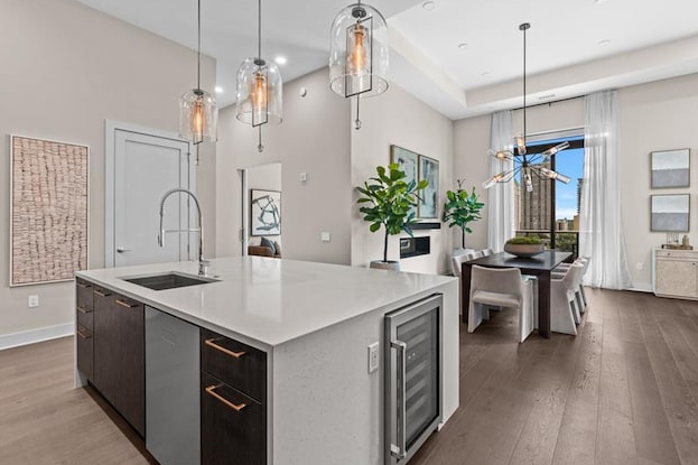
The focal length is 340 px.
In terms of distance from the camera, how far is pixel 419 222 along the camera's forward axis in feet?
20.0

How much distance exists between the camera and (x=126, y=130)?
13.3ft

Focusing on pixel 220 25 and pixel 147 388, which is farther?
pixel 220 25

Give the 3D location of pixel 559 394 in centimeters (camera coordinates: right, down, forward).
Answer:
(142, 109, 231)

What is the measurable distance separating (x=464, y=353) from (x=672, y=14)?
4.92 m

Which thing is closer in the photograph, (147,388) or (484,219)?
(147,388)

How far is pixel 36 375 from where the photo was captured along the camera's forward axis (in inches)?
103

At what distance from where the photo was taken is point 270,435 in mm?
1018

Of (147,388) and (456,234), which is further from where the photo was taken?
(456,234)

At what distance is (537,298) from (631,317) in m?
1.42

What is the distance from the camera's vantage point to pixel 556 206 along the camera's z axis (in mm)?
6716

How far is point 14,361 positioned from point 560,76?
7.90 m

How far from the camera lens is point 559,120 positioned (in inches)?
253

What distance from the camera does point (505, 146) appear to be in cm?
695

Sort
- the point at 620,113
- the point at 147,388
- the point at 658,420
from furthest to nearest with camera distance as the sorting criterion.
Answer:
the point at 620,113, the point at 658,420, the point at 147,388

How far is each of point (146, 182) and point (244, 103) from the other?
238 centimetres

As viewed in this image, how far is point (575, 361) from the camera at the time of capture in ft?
9.37

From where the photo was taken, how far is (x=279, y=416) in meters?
1.03

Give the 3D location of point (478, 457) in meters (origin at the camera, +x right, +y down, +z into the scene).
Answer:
(0.65, 1.12, 1.71)

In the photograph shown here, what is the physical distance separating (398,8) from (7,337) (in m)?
5.06

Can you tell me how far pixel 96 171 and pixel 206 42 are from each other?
212cm

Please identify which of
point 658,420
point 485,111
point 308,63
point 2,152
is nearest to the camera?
point 658,420

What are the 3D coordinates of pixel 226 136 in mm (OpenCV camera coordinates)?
(-2440, -1926, 6908)
